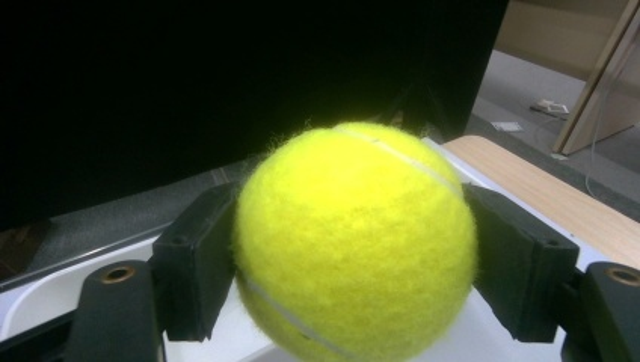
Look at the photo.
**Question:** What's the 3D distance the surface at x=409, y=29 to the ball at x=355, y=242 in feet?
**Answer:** About 4.2 feet, straight-line.

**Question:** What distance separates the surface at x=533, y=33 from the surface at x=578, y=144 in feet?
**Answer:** roughly 1.8 feet

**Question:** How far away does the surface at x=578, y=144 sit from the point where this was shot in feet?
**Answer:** Its depth is about 4.9 feet.

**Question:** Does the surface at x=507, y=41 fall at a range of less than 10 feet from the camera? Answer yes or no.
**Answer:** yes

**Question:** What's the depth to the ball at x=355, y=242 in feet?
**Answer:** The depth is 0.2 feet.

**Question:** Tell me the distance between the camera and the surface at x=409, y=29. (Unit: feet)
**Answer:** Close to 3.9 feet.

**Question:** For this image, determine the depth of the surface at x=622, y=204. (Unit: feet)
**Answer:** It's roughly 4.2 feet from the lens.

